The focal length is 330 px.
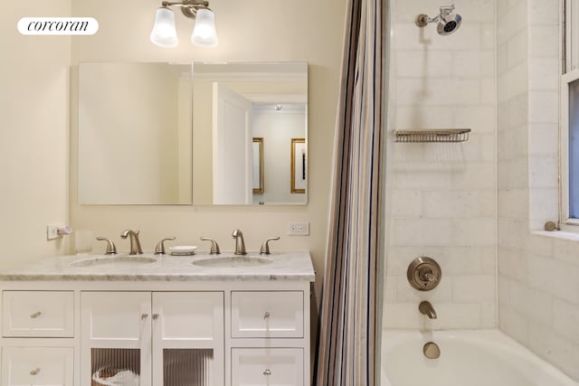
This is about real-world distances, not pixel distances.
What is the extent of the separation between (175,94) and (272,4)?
32.4 inches

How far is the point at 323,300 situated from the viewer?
5.31ft

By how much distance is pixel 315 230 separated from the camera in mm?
2064

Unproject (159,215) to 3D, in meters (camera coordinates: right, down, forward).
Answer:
(-0.81, 0.14, 2.08)

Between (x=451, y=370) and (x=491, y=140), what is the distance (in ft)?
4.34

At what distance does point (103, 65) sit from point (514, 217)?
256 centimetres

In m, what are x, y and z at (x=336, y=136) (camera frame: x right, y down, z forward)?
(0.21, -0.25, 1.48)

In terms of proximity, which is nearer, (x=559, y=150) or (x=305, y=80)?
(x=559, y=150)

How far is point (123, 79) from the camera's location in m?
2.07

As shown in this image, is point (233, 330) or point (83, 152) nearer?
point (233, 330)

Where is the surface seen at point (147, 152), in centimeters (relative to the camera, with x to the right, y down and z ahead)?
(-88, -25, 206)

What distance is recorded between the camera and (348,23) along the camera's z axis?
53.7 inches

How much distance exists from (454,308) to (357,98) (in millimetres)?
1474

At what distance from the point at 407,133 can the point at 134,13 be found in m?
1.82

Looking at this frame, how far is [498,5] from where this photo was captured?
192cm

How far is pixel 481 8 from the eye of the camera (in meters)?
1.95

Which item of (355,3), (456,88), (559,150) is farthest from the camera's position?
(456,88)

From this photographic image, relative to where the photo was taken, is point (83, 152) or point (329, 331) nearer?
point (329, 331)

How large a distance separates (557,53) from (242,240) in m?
1.93

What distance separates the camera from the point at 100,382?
1480mm

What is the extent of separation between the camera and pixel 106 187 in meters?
2.07

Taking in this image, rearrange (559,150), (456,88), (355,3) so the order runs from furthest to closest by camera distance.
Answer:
1. (456,88)
2. (559,150)
3. (355,3)

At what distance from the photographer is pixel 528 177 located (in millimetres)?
1681
